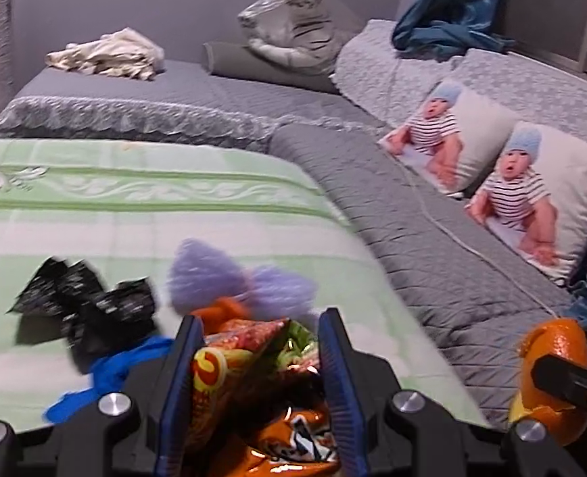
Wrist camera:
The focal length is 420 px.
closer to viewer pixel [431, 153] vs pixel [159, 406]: Pixel [159, 406]
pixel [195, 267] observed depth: 0.33m
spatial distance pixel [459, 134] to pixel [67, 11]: 1.94m
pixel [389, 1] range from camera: 2.27m
